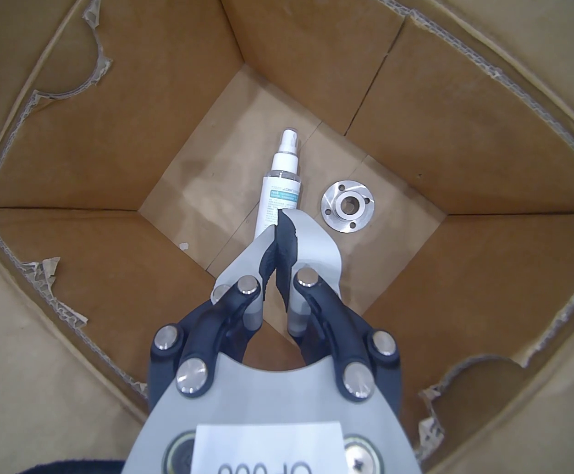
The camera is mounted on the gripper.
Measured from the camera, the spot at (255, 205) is 253 mm away.
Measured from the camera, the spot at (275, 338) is 250 mm away.
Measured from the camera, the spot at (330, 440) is 52 mm away.
